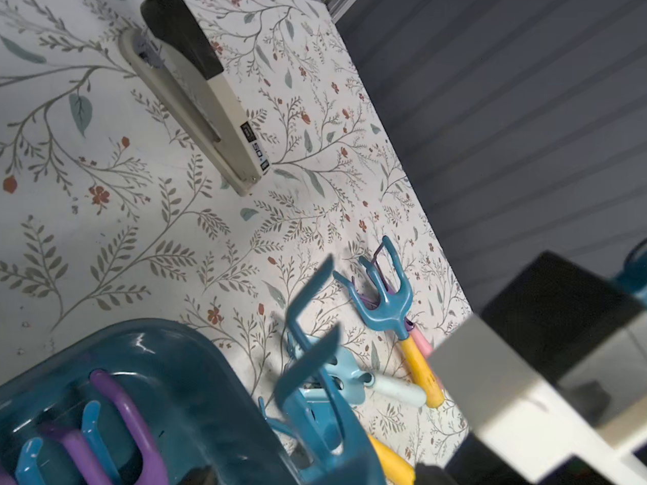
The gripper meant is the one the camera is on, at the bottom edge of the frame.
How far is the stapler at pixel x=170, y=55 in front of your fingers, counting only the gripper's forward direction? 25.5 cm.
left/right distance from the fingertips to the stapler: 11.0 cm left.
